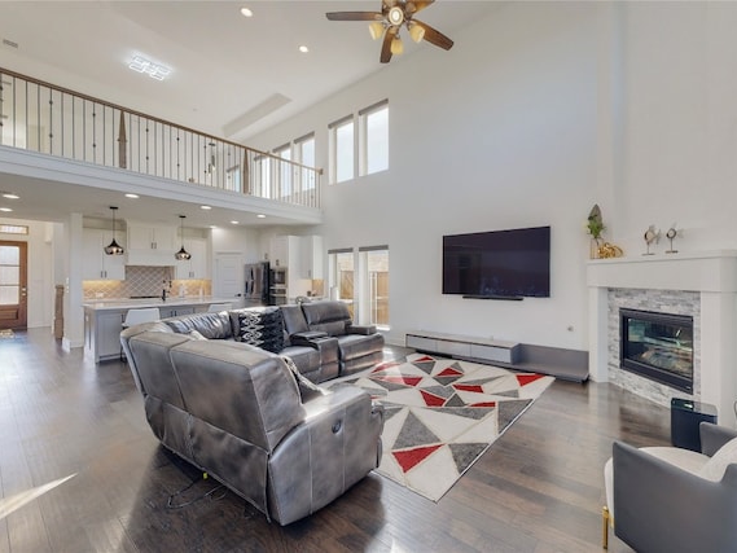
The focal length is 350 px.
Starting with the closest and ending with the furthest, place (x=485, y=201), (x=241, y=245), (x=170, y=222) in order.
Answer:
(x=485, y=201) < (x=170, y=222) < (x=241, y=245)

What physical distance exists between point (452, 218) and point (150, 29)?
6.04 m

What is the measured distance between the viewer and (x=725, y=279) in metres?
2.99

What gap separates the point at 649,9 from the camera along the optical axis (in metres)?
4.00

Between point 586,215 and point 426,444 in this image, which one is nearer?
point 426,444

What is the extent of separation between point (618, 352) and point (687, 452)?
9.38 feet

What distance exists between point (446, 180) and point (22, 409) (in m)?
6.29

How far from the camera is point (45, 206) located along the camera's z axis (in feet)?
20.2

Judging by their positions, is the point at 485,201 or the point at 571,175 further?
the point at 485,201

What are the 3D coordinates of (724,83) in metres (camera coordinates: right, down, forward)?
(3.08, -1.67, 3.01)

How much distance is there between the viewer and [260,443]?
1839mm

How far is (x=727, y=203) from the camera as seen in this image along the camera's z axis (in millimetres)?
3029

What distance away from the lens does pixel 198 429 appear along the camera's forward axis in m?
2.26

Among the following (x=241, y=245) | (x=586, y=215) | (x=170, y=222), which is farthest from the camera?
(x=241, y=245)

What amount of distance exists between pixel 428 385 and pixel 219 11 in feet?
20.8

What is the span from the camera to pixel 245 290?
945cm

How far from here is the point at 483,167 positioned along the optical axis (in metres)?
5.65

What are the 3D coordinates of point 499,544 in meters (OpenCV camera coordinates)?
(0.67, 1.38, 1.79)

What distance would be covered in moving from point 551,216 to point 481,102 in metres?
2.26

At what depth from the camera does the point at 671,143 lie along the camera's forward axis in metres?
3.71

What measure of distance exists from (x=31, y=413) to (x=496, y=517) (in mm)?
4342

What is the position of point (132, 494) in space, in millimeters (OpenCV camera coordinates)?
(-1493, 1377, 2207)
